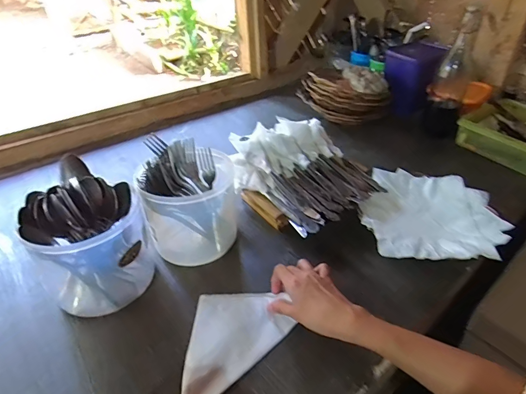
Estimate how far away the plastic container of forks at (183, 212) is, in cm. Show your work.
Endpoints: (186, 138), (186, 267)
Physical span ~ 21.0 cm
Span in pixels = 267 - 138 = 129 px
Focal length ~ 340 px
Depth = focal length * physical span / span in pixels = 340 * 21.0 / 129 = 55.3 cm
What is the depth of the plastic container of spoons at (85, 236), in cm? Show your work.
Endpoints: (60, 158), (131, 302)
Physical span ~ 22.2 cm
Span in pixels = sqrt((131 - 60)**2 + (302 - 158)**2) = 161 px
Depth = focal length * physical span / span in pixels = 340 * 22.2 / 161 = 46.9 cm
